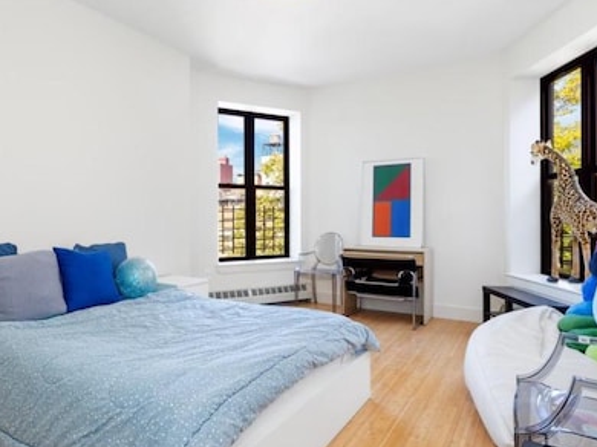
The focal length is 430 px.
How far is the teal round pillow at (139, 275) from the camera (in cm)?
305.5
